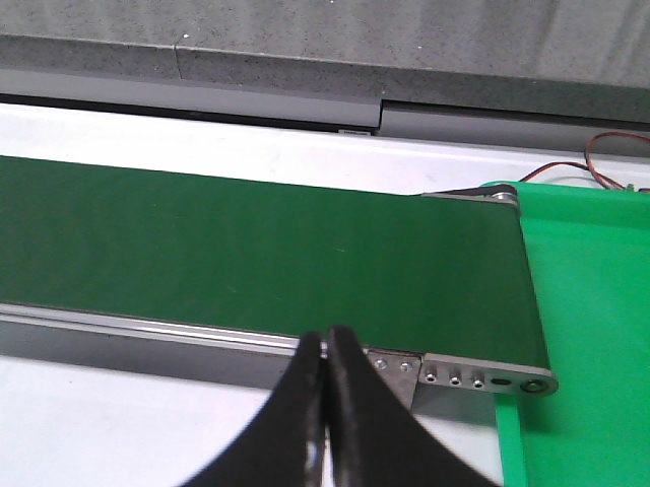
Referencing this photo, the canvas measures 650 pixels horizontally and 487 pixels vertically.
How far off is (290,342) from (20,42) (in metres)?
0.477

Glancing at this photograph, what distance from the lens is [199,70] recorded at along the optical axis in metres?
0.546

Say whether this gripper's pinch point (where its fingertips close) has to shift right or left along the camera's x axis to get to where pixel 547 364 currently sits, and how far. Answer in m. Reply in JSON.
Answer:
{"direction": "right", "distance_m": 0.133}

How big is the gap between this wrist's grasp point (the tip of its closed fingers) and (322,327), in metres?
0.206

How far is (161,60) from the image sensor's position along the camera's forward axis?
543 millimetres

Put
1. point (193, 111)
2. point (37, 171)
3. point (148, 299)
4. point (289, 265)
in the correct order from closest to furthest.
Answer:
point (148, 299)
point (289, 265)
point (37, 171)
point (193, 111)

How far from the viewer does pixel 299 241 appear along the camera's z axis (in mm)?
373

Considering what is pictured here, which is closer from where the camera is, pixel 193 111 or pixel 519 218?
pixel 519 218

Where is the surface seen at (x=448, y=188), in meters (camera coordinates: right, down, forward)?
(0.133, -0.046, 0.527)

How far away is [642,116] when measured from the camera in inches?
20.24

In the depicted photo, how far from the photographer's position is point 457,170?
1.797ft

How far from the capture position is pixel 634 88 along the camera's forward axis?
0.495m

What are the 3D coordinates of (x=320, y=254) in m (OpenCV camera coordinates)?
(-0.001, 0.016, 0.365)

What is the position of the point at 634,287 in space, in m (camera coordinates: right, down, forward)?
(0.267, 0.048, 0.432)

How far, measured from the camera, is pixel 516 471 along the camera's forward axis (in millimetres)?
300

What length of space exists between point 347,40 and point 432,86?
4.33 inches

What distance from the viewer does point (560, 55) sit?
53.7cm

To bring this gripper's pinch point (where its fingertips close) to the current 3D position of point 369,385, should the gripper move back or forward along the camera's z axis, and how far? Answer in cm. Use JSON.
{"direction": "back", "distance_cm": 3.0}

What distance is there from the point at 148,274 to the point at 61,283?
0.056m

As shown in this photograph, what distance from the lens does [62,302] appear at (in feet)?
1.081

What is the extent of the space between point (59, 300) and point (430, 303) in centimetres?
24.4

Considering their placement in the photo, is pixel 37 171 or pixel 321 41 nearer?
pixel 37 171

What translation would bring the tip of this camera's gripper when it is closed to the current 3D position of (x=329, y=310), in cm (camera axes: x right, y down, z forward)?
(0.2, 2.0, 21.3)

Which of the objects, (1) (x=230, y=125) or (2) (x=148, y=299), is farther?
(1) (x=230, y=125)

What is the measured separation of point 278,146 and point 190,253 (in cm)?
24.5

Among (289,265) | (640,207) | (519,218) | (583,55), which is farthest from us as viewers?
(583,55)

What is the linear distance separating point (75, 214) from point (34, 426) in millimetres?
153
